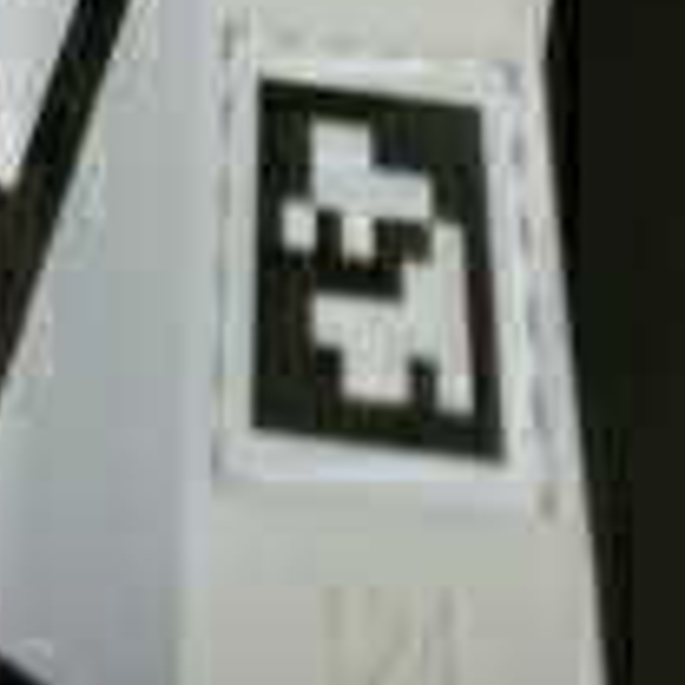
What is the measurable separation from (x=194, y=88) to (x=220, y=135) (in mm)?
39

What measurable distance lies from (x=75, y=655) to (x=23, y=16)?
4.8 centimetres

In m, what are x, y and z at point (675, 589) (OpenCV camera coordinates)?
(0.035, 0.015, 0.116)

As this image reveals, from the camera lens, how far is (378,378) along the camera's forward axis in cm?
8.2

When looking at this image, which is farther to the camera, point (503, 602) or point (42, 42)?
point (42, 42)

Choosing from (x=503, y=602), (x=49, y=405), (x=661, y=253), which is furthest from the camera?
(x=661, y=253)

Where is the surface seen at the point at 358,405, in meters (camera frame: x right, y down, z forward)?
(0.001, 0.003, 0.081)

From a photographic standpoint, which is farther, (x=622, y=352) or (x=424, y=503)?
(x=622, y=352)

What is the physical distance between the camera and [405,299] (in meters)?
0.085

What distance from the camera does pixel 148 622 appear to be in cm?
10.4

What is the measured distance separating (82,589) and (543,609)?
0.158ft

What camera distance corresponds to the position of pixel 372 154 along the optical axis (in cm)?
8.9

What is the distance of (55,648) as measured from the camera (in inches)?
4.01

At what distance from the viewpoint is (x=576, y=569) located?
80 millimetres

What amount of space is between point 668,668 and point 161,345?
0.056 metres

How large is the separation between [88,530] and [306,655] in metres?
0.039

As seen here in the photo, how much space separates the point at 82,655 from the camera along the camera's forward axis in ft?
0.335

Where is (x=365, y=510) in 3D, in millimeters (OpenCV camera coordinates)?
(2, 7, 79)

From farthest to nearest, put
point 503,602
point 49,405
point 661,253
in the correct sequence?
point 661,253
point 49,405
point 503,602

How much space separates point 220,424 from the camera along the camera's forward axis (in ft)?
0.259

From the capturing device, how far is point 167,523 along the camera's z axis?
4.24 inches

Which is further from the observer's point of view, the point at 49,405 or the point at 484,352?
the point at 49,405
